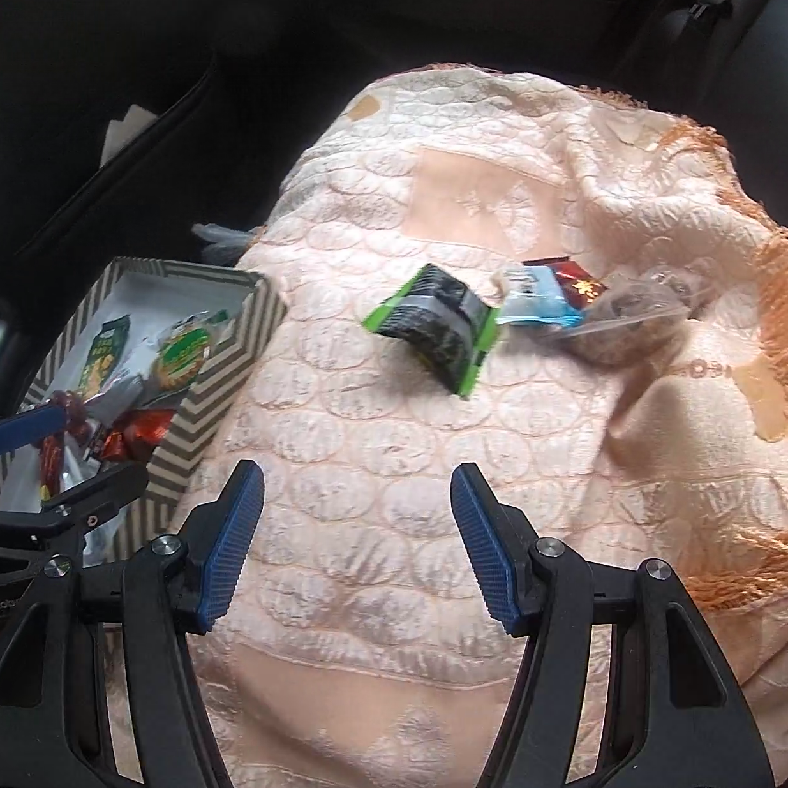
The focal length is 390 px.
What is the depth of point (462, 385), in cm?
20.2
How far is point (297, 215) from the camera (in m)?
0.30
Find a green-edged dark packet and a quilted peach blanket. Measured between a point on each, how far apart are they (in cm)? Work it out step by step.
Green-edged dark packet: pixel (432, 312), depth ≈ 19.1 cm
Quilted peach blanket: pixel (358, 663), depth ≈ 14.4 cm
Offset across the image ≈ 16.7 cm
Depth offset = 19.1 - 14.4 = 4.7 cm
Straight-line distance = √(offset across the image² + depth offset²) = √(16.7² + 4.7²) = 17.3 cm
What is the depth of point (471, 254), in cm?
27.5
